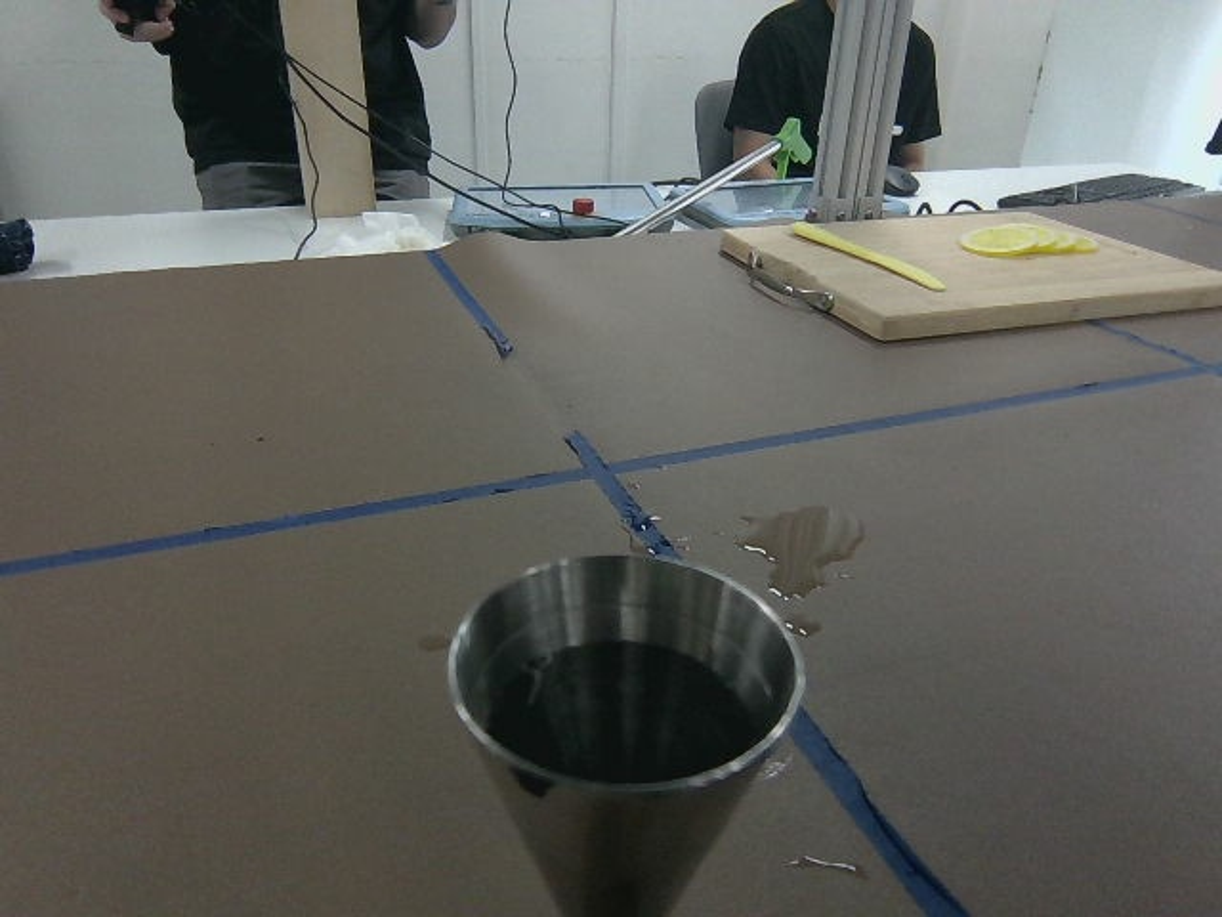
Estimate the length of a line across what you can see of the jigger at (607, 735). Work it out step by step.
True span ~ 5.0 cm
Edges: (499, 791), (792, 642)
Span in the image = sqrt((792 - 499)**2 + (791 - 642)**2) = 329 px
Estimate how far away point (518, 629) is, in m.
0.148
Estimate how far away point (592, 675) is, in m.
0.155
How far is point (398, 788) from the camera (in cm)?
24.7
